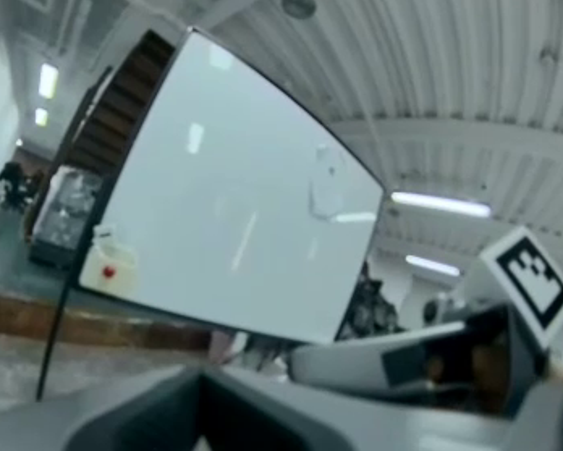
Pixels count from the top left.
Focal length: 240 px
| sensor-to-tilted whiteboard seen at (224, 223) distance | 0.78m. |
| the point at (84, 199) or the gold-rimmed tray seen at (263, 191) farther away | No gold-rimmed tray in this image. |
